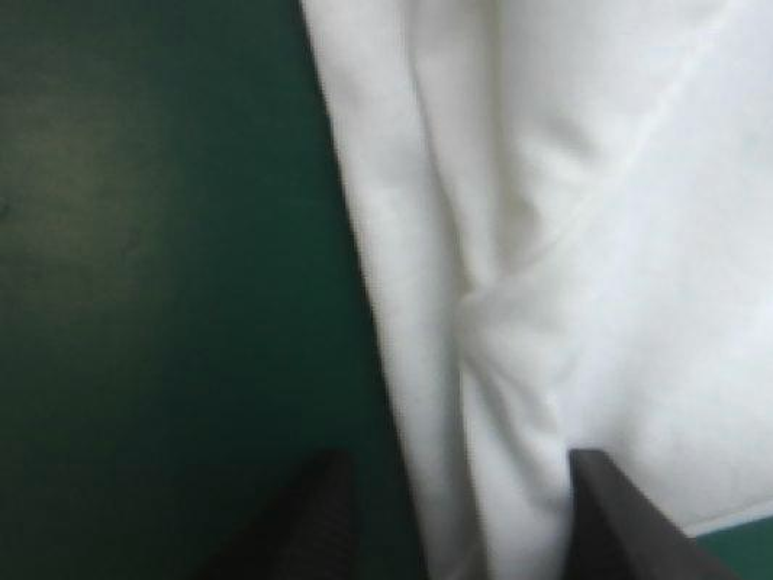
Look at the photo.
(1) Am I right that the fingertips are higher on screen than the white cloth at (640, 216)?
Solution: no
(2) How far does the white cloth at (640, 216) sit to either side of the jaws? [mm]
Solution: 26 mm right
